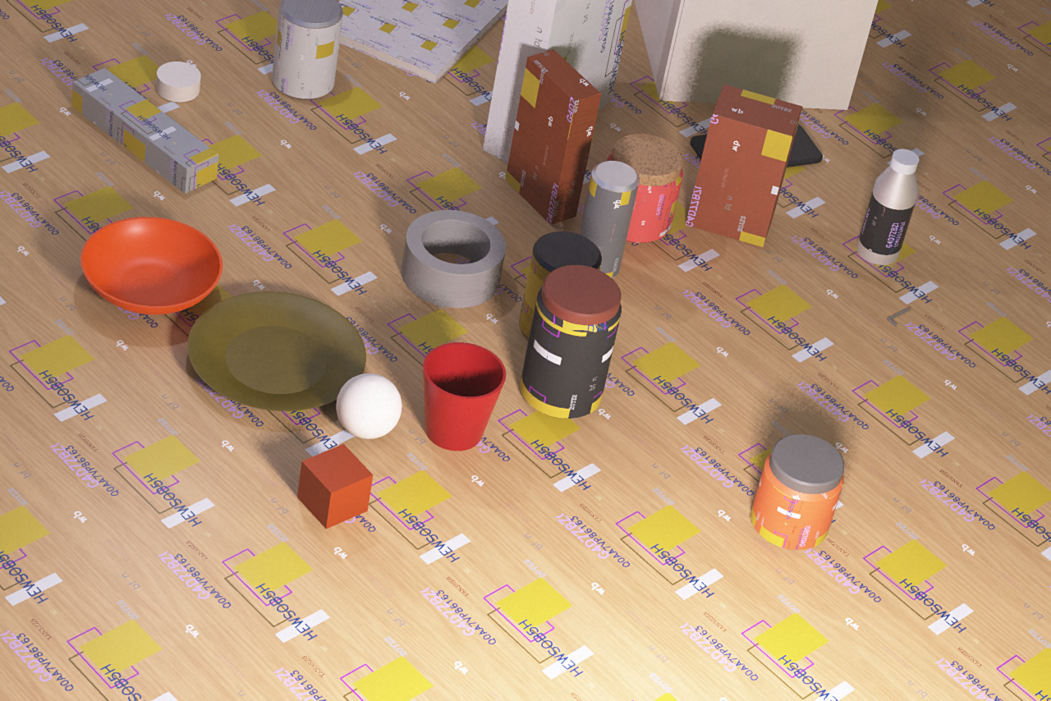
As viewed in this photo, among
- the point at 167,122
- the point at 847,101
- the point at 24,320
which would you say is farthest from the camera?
the point at 847,101

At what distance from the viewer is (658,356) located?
9.533 ft

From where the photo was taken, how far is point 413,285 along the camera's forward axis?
114.91 inches

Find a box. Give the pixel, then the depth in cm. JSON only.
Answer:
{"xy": [144, 130], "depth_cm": 300.9}

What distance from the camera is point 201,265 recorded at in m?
2.88

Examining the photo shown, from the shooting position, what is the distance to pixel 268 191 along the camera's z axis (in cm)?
301.8

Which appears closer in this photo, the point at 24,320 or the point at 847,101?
the point at 24,320

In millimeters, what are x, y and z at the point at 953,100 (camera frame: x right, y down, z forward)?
(535, -312, 3355)

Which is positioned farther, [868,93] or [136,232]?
[868,93]

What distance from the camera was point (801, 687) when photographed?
101.34 inches

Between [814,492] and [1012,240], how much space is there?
63.7cm

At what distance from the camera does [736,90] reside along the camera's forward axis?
302.1 cm

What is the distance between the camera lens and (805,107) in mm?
3295

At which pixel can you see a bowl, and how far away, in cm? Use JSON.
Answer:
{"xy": [151, 264], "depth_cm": 288.9}

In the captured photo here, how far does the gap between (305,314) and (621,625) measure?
51.3 cm

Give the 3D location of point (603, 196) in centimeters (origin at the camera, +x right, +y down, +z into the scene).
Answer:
(8.4, -16.7, 290.7)

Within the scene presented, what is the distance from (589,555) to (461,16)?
90.2 centimetres

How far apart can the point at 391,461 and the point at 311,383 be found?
0.434 feet

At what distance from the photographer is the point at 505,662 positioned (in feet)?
8.34
